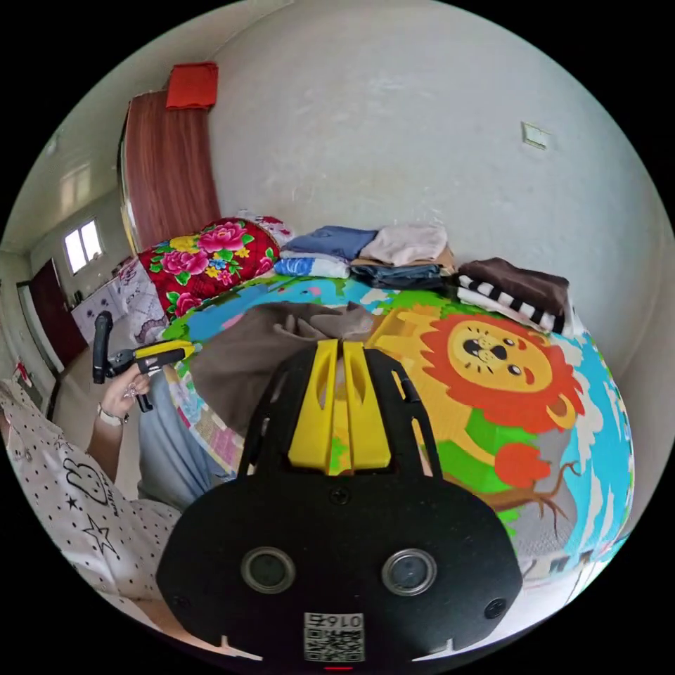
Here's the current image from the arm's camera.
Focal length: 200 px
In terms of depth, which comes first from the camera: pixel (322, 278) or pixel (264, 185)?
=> Pixel (322, 278).
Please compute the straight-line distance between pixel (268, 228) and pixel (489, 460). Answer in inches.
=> 56.9 inches.
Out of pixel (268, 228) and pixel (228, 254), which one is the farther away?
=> Pixel (268, 228).
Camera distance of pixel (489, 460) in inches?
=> 8.6 inches.
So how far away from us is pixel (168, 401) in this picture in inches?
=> 17.4 inches.
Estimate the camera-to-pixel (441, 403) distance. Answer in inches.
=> 12.7 inches.
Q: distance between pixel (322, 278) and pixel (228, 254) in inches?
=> 21.9 inches.
